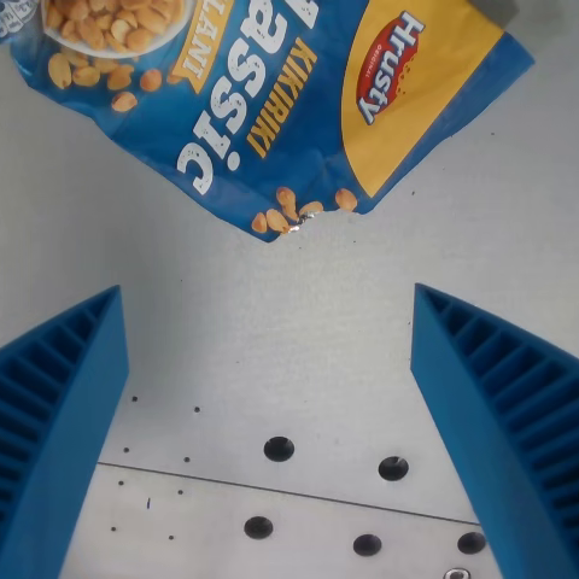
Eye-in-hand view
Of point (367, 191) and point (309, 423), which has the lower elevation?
Point (309, 423).
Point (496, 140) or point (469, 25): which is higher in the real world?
Point (469, 25).
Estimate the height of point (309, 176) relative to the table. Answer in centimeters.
3.1 cm.
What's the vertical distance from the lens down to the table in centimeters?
35.3 cm.
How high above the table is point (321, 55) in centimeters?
2.0 cm.
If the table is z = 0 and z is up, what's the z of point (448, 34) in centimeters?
3.0 cm.
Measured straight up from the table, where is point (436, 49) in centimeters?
3.0 cm.
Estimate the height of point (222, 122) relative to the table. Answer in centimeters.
1.6 cm.
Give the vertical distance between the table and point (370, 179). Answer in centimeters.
3.5 cm.
